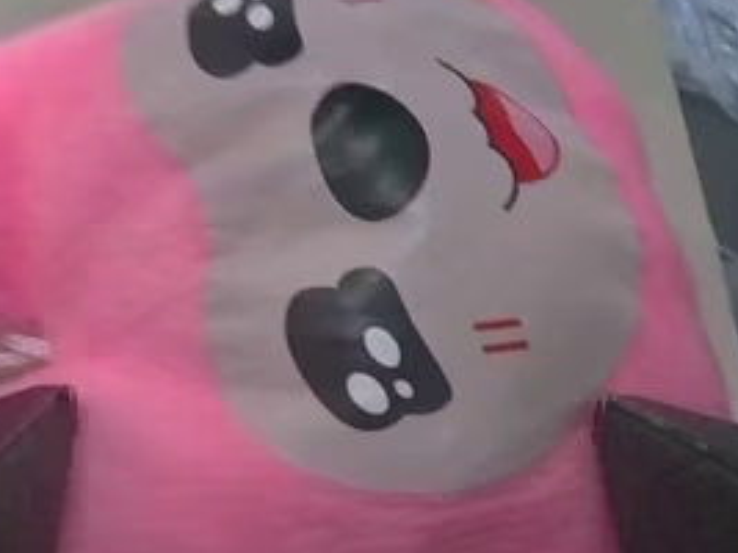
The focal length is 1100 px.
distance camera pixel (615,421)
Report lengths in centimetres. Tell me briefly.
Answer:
From where the picture was taken, pixel (615,421) is about 9.9 cm away.
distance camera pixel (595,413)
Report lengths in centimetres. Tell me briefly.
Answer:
From where the picture was taken, pixel (595,413) is about 10.4 cm away.
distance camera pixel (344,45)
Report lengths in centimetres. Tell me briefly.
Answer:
From where the picture was taken, pixel (344,45) is about 11.2 cm away.
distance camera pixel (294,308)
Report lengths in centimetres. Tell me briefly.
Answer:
From where the picture was taken, pixel (294,308) is about 10.2 cm away.
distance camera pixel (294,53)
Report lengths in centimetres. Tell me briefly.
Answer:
From where the picture was taken, pixel (294,53) is about 11.2 cm away.
